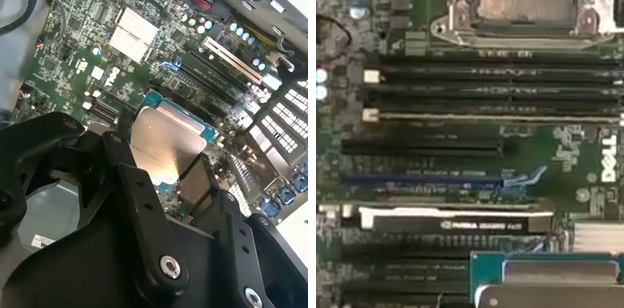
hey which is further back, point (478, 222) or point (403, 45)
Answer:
point (403, 45)
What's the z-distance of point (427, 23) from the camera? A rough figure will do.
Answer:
0.34 m
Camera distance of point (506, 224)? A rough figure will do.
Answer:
0.28 m
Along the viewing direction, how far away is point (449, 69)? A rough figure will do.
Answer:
0.34 m
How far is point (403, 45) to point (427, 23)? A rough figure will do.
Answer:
0.02 m
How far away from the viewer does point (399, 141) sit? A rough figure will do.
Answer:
0.35 m
